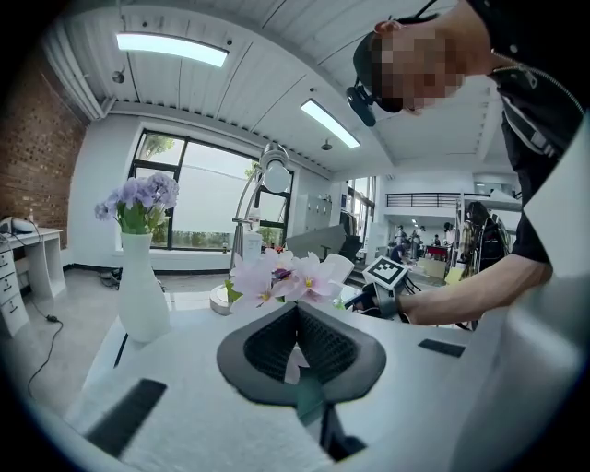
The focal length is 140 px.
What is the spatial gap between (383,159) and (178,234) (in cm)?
465.8

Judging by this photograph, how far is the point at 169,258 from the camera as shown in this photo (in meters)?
1.90

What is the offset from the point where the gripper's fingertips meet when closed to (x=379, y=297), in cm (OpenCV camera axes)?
(12.8, 5.0, 8.1)

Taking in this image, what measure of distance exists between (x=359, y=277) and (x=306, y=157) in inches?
126.99

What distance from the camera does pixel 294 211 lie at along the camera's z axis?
340.3cm

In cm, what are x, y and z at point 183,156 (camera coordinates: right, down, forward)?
(-209.3, -145.5, 202.8)

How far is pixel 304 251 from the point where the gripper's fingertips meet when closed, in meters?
2.62

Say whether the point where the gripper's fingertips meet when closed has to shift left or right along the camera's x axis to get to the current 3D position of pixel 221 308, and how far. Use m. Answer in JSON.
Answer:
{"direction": "left", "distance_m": 0.196}

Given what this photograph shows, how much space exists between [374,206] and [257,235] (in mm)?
4326

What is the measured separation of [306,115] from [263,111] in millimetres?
718

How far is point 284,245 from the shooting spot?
3.66 metres

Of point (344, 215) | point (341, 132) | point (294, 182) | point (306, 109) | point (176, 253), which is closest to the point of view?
point (306, 109)

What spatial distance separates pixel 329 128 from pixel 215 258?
9.502ft

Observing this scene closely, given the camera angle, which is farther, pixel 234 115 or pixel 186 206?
pixel 186 206

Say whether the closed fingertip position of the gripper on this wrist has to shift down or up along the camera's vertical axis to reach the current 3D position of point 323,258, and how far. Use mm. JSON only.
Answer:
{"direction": "down", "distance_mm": 491}

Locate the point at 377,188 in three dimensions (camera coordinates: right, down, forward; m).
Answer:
(3.046, -1.631, 4.547)

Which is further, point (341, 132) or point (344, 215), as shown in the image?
point (344, 215)

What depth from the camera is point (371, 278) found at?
231mm

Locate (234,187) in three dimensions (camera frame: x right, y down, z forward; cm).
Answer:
(-129.1, -97.9, 279.4)

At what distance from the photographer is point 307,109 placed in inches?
54.24

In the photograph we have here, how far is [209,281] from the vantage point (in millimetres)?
2073

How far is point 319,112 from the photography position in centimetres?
142.0

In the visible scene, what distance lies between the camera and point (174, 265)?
1.96 m

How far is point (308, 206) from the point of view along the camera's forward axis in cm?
311.9

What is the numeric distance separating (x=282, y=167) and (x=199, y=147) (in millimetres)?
3171

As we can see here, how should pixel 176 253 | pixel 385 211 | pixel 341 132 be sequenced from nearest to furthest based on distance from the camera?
pixel 341 132 → pixel 176 253 → pixel 385 211

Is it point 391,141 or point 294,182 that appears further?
point 294,182
